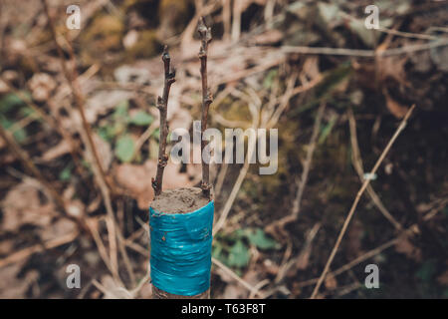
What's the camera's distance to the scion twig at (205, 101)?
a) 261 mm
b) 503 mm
a)
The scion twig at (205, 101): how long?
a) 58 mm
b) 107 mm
b)
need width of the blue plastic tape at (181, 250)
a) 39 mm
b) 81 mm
a)
